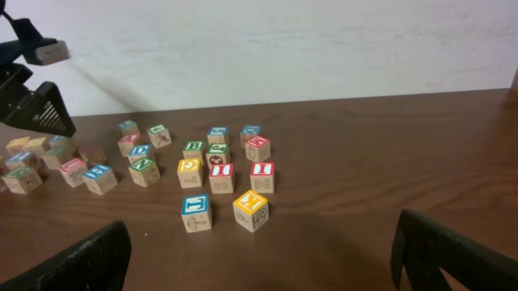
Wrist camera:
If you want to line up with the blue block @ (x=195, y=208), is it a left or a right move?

Left

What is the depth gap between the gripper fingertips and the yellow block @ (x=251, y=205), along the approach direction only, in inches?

Approx. 6.7 inches

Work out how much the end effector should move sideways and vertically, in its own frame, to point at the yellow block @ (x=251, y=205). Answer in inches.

0.3 inches to the left / 4.6 inches down

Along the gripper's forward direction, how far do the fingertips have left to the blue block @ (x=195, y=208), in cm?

Approx. 17.2 centimeters

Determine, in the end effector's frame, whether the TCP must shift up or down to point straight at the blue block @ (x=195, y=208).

Down

